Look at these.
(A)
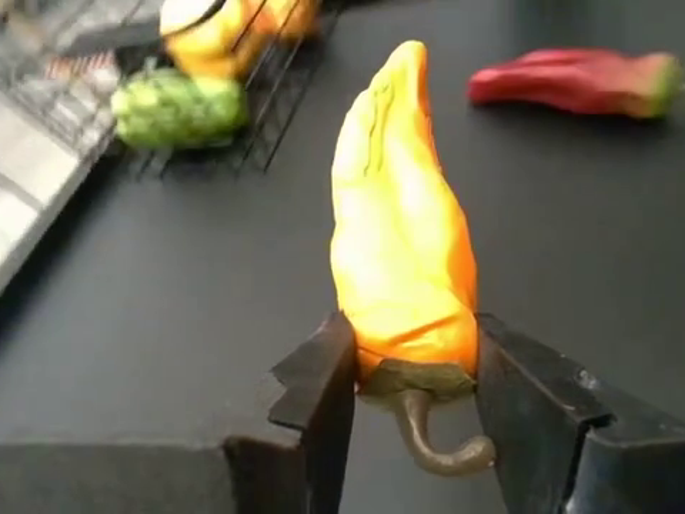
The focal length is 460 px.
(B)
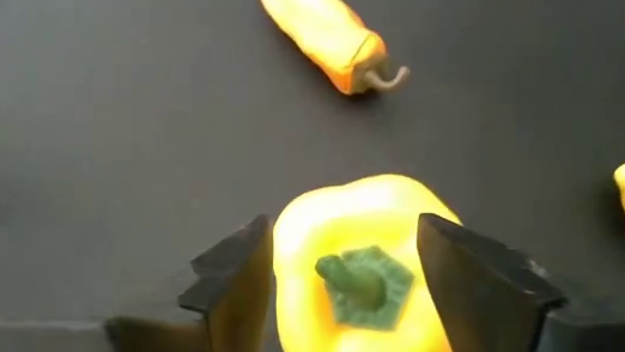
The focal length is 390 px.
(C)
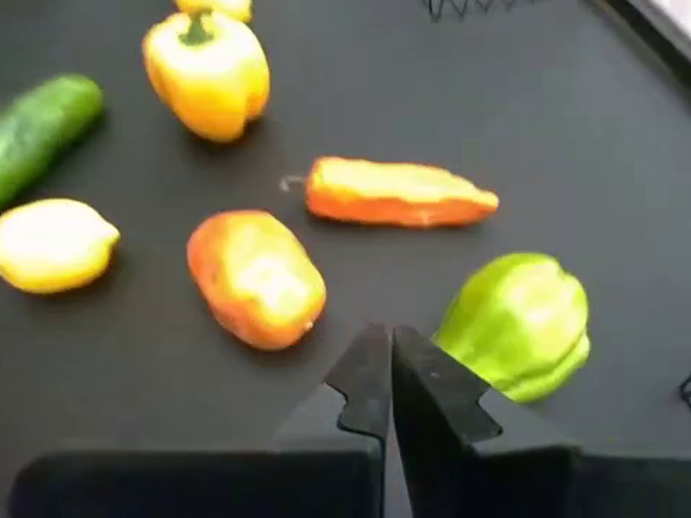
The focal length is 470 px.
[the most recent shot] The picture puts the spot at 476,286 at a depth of 24.3 centimetres.
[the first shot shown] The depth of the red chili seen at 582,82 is 26.4 centimetres.
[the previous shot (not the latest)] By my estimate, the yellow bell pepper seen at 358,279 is 12.1 centimetres from the camera.
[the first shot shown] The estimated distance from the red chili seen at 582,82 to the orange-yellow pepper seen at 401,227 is 22.1 centimetres.
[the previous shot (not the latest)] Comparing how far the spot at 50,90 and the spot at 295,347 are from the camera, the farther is the spot at 50,90.
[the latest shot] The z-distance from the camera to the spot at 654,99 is 37.0 centimetres.
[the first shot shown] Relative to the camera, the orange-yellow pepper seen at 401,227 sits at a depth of 11.1 centimetres.
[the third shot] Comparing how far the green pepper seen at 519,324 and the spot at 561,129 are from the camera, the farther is the spot at 561,129.
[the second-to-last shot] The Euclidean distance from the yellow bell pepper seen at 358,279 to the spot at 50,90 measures 23.9 centimetres.
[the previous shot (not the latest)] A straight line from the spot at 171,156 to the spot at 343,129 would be 10.0 centimetres long.
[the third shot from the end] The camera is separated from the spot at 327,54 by 42.6 centimetres.
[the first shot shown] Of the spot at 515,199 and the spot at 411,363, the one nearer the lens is the spot at 411,363.
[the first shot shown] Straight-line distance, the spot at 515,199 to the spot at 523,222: 1.8 centimetres.
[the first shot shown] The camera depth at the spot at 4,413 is 28.8 centimetres.
